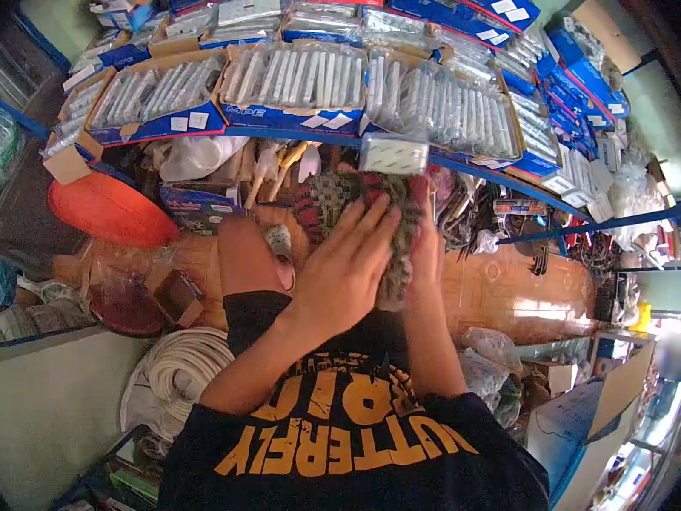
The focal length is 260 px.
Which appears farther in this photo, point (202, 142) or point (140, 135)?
point (202, 142)

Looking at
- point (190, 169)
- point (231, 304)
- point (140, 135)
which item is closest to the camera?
point (140, 135)

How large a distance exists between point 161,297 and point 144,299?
8.0 cm

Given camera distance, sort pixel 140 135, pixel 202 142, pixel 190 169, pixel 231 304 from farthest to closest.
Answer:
pixel 190 169, pixel 202 142, pixel 231 304, pixel 140 135

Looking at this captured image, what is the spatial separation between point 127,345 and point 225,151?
850mm

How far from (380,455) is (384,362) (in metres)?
0.263

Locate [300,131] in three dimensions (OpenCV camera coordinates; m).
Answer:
(-0.063, -0.200, 0.386)

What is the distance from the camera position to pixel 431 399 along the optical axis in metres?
0.352

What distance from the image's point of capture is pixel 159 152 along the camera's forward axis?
2.190 feet

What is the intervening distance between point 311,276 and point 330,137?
0.839 feet

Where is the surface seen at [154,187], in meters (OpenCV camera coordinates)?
(-0.638, -0.239, 0.720)

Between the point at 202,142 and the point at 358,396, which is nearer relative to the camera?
the point at 358,396

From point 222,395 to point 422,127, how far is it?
1.559 feet

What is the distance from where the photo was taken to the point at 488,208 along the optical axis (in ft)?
3.336

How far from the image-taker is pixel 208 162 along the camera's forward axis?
0.699 meters

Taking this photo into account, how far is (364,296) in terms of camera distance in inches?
9.94

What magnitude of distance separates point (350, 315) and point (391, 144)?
0.639 ft

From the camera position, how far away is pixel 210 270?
1.032 m

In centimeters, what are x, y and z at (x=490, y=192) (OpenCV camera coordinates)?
(65.4, -27.4, 98.3)

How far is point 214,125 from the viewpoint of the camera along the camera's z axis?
0.357 metres

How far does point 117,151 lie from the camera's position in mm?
593

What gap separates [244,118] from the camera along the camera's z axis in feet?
1.151
